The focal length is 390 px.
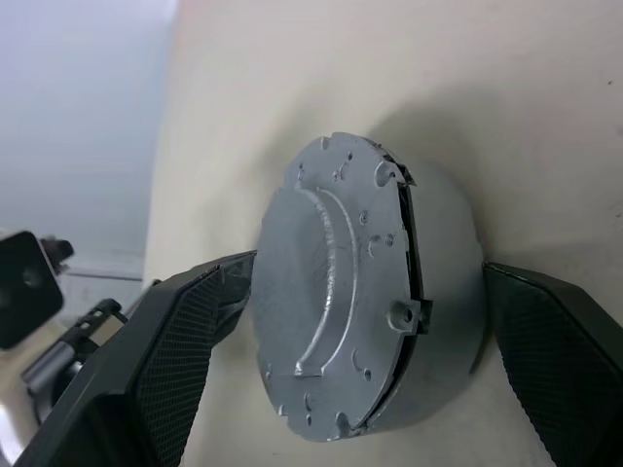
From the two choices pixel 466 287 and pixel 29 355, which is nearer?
pixel 466 287

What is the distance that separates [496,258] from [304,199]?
54 millimetres

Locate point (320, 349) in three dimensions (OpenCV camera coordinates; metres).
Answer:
(0.003, 0.028, 0.094)

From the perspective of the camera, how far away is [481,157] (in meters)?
0.104

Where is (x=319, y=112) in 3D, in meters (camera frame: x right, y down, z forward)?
(0.005, -0.057, 0.180)

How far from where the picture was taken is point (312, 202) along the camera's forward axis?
10.5 cm

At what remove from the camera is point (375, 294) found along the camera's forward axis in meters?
0.082

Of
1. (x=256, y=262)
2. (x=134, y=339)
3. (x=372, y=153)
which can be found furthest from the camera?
(x=256, y=262)

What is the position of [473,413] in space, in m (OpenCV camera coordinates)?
(0.041, 0.045, 0.095)

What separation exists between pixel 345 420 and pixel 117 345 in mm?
51

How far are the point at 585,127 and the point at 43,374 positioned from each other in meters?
0.188

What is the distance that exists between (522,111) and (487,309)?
50mm

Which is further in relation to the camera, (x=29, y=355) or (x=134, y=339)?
(x=29, y=355)

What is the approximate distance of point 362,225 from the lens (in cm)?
9.0

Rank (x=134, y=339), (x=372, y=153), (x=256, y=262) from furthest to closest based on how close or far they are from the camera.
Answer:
(x=256, y=262)
(x=372, y=153)
(x=134, y=339)

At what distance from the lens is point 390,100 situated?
0.138 meters

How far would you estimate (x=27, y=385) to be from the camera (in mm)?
142

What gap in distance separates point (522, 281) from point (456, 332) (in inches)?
0.69

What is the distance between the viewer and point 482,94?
0.105 m

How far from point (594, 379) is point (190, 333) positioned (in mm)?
71

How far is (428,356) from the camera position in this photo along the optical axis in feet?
0.266

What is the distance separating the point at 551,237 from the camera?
90 millimetres

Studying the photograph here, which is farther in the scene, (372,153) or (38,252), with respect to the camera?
(38,252)
